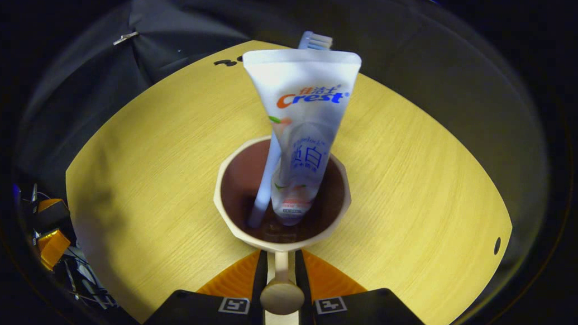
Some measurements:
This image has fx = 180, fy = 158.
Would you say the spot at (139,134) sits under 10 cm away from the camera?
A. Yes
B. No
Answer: B. No
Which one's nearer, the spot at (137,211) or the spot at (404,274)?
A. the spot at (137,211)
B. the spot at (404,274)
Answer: B. the spot at (404,274)
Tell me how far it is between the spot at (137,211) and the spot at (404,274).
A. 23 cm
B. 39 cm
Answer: B. 39 cm
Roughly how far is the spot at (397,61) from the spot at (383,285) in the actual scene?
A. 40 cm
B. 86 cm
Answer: A. 40 cm
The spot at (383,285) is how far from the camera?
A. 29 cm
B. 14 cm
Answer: B. 14 cm
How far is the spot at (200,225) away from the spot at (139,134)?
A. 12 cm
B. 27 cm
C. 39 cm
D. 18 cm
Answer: B. 27 cm
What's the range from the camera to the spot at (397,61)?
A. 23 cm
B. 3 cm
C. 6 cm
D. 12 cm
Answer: A. 23 cm
